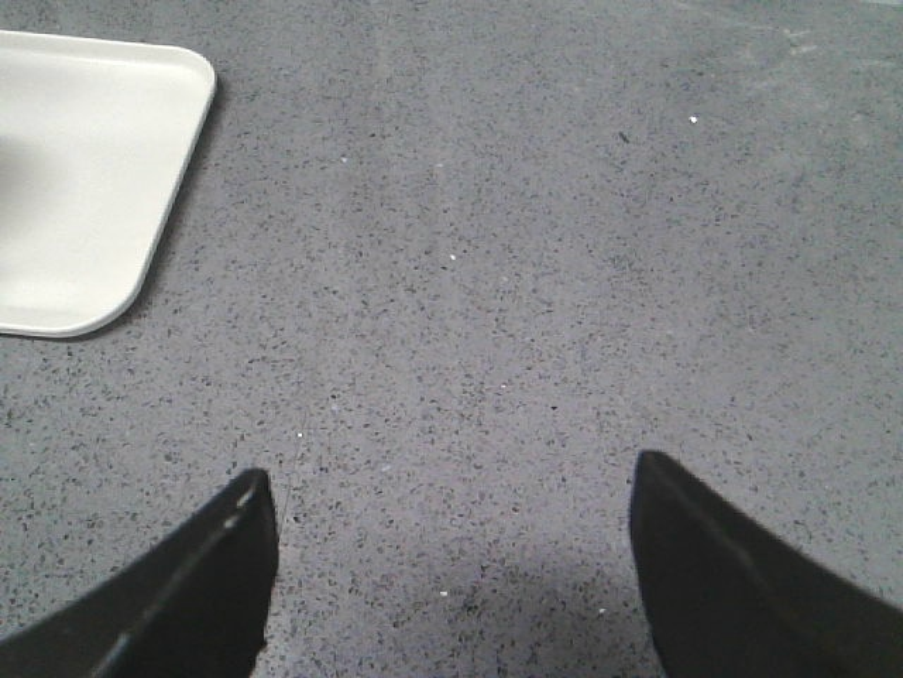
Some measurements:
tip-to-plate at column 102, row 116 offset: Left: 9 in, up: 2 in and forward: 14 in.
